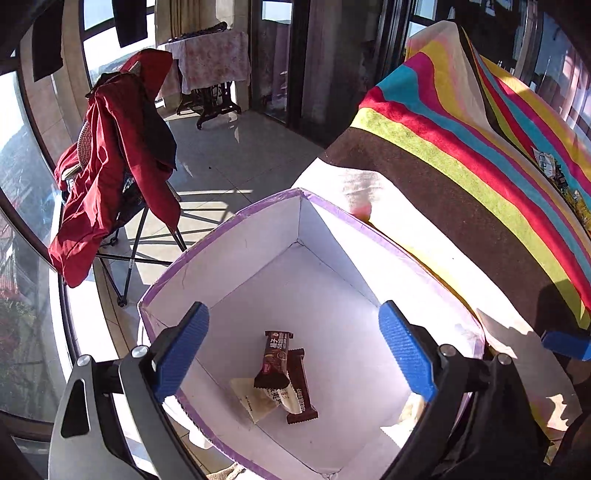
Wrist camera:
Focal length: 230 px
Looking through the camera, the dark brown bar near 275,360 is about 24 cm away.
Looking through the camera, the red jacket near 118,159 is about 40 cm away.
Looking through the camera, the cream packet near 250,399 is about 22 cm away.
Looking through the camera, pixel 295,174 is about 122 cm away.
